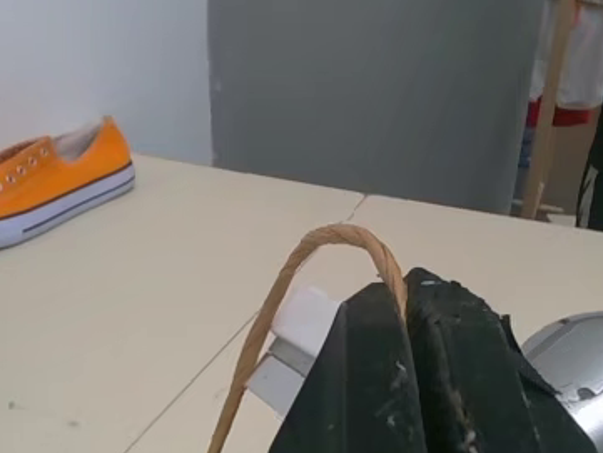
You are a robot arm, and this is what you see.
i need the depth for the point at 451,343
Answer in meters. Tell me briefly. The range from the camera to the point at 451,343 is 0.071 m.
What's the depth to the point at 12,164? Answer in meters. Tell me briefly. From the viewpoint of this photo, the point at 12,164 is 0.614 m away.
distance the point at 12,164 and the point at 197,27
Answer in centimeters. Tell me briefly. The point at 12,164 and the point at 197,27 are 46.2 cm apart.
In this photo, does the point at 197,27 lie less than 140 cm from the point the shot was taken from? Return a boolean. true
